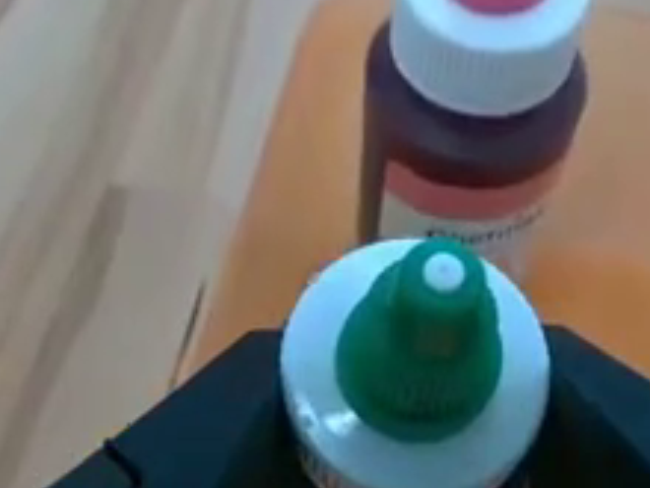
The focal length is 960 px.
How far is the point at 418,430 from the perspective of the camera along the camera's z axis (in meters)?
0.089

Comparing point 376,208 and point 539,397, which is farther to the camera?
point 376,208

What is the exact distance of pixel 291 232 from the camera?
0.733 feet

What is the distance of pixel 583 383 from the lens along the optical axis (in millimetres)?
90

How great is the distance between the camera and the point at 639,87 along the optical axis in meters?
0.245

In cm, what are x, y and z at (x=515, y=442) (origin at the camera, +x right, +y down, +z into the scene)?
(1.8, 1.9, 9.1)

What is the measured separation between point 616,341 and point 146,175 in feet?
0.378

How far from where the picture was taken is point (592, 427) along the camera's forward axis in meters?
0.084

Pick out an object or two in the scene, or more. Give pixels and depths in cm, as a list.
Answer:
- green-capped bottle [412,394]: 8.6 cm
- red-capped bottle [477,69]: 13.2 cm

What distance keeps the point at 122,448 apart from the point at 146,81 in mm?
182

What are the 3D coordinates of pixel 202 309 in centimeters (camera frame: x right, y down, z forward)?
(-2.7, 1.4, 21.3)

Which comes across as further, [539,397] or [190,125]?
[190,125]

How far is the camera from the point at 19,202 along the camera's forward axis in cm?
22.7

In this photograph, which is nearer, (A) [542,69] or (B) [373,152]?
(A) [542,69]

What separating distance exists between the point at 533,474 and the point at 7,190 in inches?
6.50

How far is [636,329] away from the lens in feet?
0.691

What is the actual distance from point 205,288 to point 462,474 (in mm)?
133

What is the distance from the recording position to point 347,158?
23.4 cm
